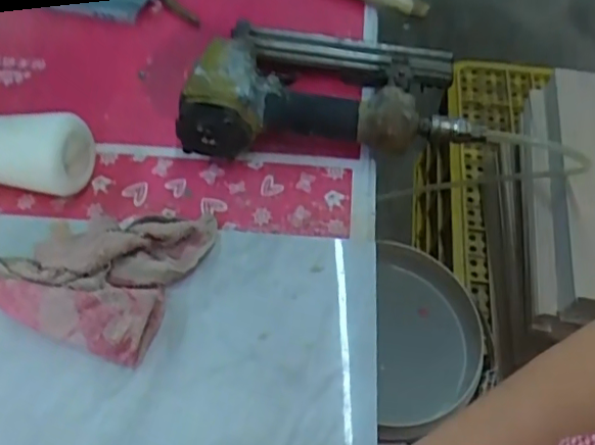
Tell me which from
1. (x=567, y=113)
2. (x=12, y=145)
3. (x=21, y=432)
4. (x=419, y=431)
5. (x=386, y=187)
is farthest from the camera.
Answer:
(x=386, y=187)

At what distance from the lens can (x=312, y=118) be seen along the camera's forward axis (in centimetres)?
50.1

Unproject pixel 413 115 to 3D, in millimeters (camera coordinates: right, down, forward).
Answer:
(98, -90, 493)

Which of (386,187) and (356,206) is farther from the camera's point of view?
(386,187)

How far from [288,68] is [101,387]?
0.332m

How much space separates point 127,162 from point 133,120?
0.175ft

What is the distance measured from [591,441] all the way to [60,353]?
0.324 m

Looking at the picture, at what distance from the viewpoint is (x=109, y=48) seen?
1.934 ft

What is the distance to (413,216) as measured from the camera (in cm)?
124.0

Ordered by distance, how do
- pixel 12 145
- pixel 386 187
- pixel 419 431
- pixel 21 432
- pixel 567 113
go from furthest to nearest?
pixel 386 187
pixel 567 113
pixel 419 431
pixel 12 145
pixel 21 432

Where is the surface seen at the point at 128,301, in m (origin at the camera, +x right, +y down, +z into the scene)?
(-0.116, 0.054, 0.400)

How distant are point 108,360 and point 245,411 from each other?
9.9 centimetres

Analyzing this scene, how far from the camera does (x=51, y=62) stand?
579 mm

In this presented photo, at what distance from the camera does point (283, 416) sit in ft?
1.271

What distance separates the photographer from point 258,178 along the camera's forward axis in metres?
0.504

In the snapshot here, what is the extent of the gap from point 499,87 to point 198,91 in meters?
0.864

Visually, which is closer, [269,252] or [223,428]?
[223,428]

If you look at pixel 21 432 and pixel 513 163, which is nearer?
pixel 21 432

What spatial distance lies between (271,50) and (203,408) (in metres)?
0.330

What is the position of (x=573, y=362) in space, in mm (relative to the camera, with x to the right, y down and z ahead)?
(152, 77, 322)

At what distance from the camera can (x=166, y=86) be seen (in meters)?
0.577

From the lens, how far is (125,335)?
391mm

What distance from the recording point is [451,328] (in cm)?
86.1
